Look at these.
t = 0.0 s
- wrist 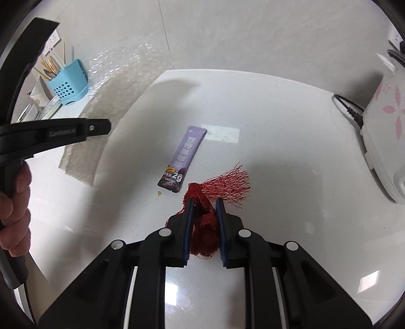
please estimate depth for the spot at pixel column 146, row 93 28.8 cm
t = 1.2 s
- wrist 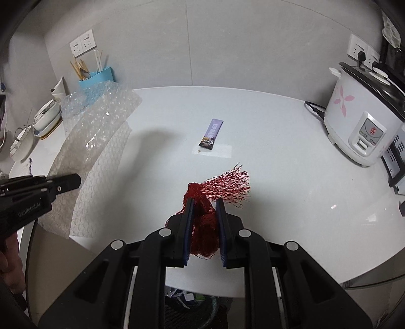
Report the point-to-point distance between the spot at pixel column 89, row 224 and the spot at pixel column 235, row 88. 54.5 cm
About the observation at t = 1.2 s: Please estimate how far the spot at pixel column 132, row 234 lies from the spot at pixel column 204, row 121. 28.7 cm
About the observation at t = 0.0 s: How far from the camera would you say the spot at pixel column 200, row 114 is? 23.8 cm
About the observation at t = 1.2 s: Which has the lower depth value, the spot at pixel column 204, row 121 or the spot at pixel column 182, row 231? the spot at pixel column 182, row 231
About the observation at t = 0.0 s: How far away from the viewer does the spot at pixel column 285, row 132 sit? 20.8 cm
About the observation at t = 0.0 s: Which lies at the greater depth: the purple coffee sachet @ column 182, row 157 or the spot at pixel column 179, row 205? the purple coffee sachet @ column 182, row 157
